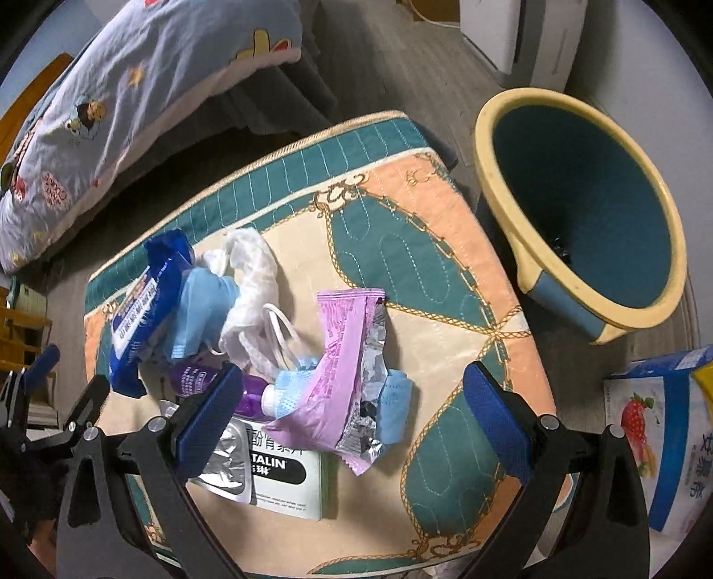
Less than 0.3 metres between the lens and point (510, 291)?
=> yes
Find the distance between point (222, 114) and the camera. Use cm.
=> 37 centimetres
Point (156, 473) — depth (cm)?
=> 4 centimetres
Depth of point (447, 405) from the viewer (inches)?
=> 6 inches
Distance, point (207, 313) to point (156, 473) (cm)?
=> 15 centimetres
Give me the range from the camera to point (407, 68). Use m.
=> 0.60 metres
